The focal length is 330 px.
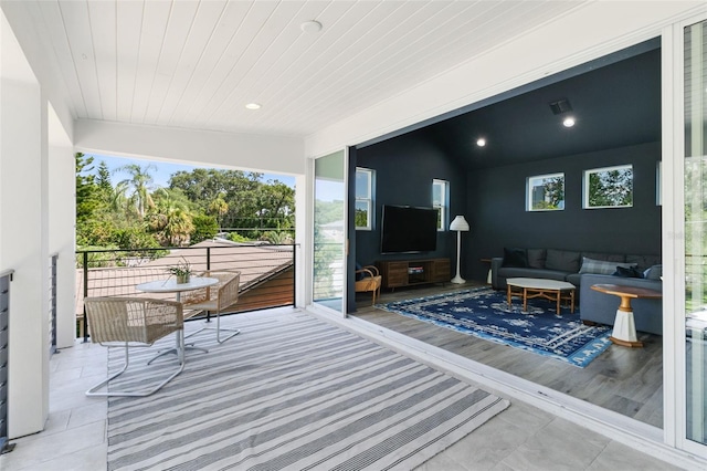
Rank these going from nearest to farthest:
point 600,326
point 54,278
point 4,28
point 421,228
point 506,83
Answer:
1. point 4,28
2. point 506,83
3. point 54,278
4. point 600,326
5. point 421,228

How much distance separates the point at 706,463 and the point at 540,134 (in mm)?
5836

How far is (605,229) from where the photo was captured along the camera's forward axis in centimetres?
607

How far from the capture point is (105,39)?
2.28 m

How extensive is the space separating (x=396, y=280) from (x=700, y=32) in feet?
16.4

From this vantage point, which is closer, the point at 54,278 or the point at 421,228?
the point at 54,278

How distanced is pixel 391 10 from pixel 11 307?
2.94 m

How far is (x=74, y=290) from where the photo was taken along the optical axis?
3.47m

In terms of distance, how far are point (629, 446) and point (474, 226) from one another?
657 centimetres

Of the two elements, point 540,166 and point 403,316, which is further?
point 540,166

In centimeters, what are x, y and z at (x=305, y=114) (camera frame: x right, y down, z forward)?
(-58, -146, 396)

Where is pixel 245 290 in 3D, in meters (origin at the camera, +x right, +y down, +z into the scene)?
(-2.51, 1.27, 7.63)

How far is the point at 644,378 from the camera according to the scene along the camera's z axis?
8.80ft

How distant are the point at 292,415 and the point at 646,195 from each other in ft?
21.9

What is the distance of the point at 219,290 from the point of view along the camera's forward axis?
3334 millimetres

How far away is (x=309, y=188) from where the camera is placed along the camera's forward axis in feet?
16.8

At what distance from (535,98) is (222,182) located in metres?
9.85

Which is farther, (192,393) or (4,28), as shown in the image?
(192,393)

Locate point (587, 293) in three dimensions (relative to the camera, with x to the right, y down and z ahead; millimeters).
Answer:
(2990, 742, 4188)

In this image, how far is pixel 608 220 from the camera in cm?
604

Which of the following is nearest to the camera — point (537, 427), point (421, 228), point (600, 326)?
point (537, 427)

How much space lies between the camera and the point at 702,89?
1692 millimetres

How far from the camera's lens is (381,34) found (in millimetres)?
2307
